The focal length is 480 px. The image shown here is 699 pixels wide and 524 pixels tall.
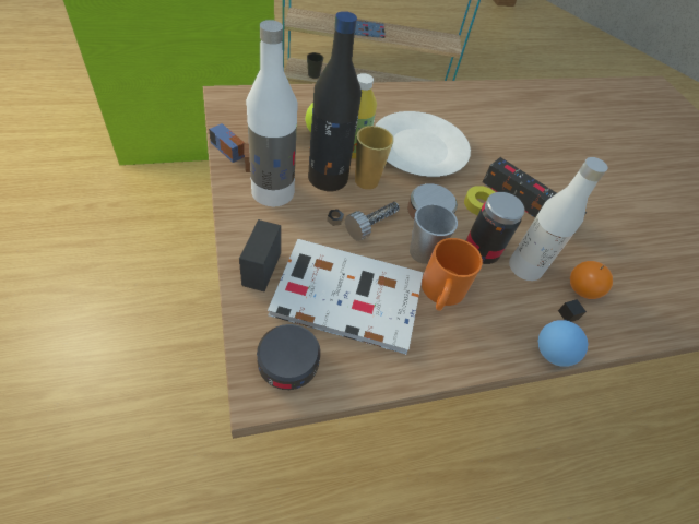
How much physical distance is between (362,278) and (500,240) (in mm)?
230

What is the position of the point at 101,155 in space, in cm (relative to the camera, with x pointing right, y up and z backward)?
(-103.5, 44.4, -198.5)

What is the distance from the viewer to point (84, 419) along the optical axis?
4.418ft

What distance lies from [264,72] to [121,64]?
1249 millimetres

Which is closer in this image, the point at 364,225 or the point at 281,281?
the point at 281,281

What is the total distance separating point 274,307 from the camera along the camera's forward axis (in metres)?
0.697

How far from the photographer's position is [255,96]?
0.685 metres

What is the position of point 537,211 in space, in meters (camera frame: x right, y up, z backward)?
(0.351, 0.095, -0.887)

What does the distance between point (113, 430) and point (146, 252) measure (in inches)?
25.06

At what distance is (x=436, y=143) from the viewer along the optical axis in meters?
0.996

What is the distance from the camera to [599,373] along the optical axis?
1.637 m

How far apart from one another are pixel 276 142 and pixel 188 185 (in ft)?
4.389

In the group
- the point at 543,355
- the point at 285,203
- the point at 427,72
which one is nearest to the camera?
the point at 543,355

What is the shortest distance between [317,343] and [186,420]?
91.4 cm

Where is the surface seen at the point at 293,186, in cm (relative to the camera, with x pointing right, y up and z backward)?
(-9.9, 13.3, -83.6)

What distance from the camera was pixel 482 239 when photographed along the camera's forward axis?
771 millimetres

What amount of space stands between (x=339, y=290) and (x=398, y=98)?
0.563 meters

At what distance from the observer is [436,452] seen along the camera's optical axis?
1409 mm

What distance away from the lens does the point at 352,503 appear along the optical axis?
1.298m

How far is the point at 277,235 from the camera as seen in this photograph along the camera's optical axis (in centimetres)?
71.6

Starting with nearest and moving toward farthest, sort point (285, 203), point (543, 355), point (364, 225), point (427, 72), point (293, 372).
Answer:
point (293, 372), point (543, 355), point (364, 225), point (285, 203), point (427, 72)

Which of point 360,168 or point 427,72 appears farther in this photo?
point 427,72

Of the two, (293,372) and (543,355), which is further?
(543,355)
